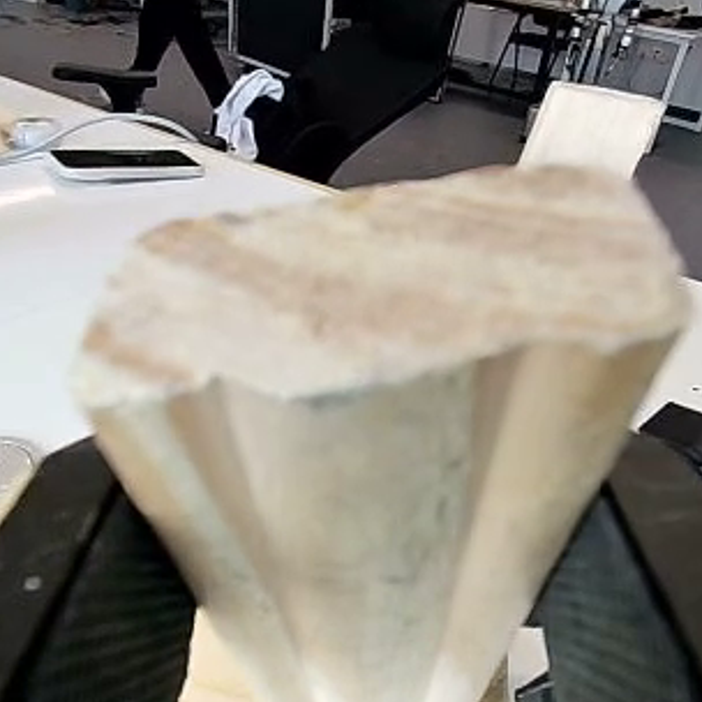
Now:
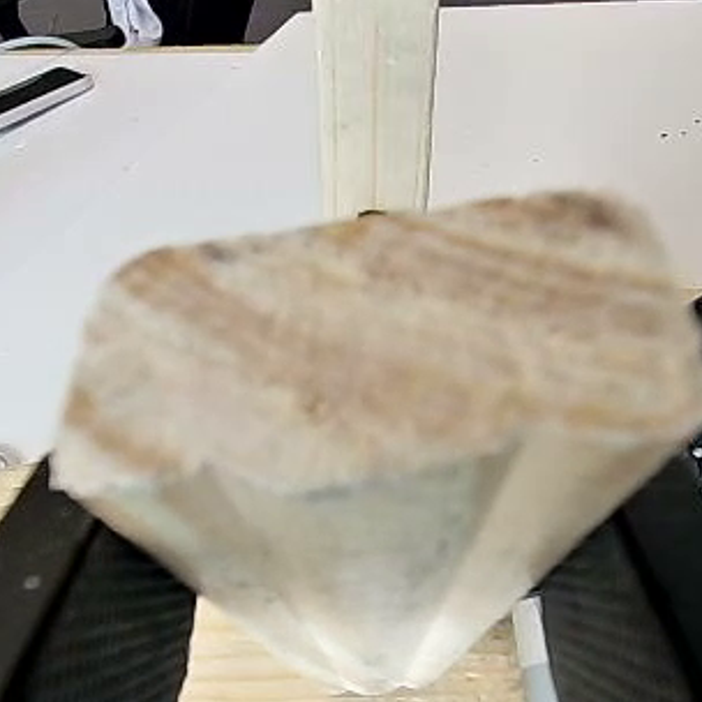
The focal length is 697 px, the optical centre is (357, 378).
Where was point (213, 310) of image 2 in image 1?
moved
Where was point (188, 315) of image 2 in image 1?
moved
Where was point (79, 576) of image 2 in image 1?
on the gripper
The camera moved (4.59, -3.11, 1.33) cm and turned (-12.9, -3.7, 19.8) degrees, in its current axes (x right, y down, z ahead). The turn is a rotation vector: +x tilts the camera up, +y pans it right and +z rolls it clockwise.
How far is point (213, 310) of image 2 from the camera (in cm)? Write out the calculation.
Match in image 1: it moved, so can't triangulate
Depth ≈ 6.1 cm
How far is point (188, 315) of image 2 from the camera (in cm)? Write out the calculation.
Match in image 1: it moved, so can't triangulate
Depth ≈ 6.1 cm
